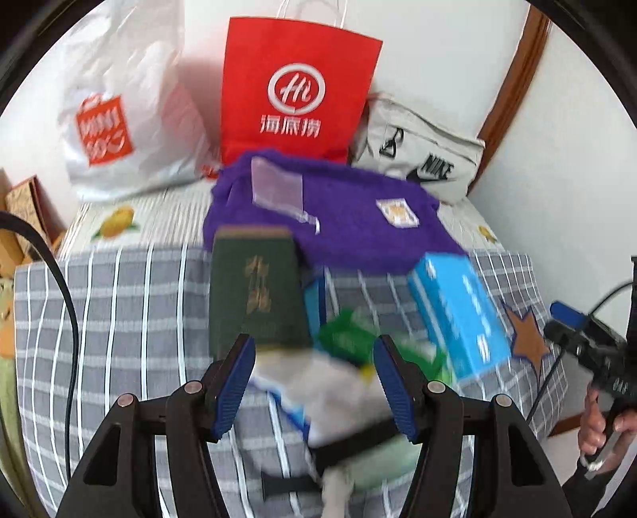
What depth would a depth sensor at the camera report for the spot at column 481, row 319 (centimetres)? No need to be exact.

23

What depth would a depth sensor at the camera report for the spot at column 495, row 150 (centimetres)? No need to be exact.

54

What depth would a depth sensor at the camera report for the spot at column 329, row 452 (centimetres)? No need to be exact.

13

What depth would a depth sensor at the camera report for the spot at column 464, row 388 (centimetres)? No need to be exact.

24

